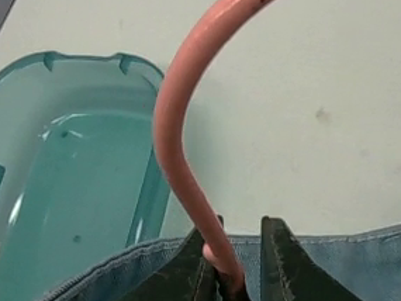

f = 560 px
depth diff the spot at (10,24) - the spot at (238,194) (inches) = 9
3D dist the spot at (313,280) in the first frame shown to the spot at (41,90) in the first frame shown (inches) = 23
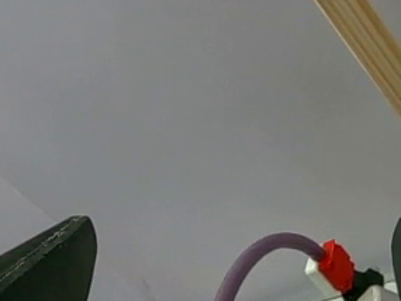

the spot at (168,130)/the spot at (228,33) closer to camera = spot at (228,33)
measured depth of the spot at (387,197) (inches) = 35
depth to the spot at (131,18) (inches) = 32
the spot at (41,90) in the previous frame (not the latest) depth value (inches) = 25
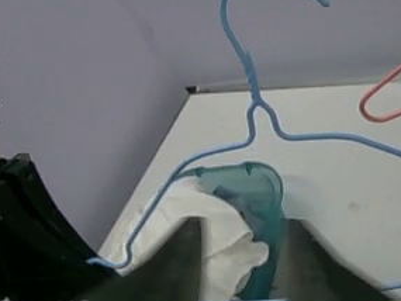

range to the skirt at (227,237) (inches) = 28
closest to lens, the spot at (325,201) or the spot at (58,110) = spot at (325,201)
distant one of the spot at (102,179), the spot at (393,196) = spot at (102,179)
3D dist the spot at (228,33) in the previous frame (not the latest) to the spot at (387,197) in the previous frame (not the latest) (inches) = 15
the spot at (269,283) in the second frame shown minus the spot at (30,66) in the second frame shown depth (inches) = 7
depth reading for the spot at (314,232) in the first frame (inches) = 20
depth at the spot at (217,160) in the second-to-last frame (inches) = 37
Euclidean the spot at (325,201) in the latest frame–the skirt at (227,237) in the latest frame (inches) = 8
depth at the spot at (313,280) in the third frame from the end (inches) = 4
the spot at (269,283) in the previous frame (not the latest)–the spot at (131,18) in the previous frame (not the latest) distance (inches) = 23
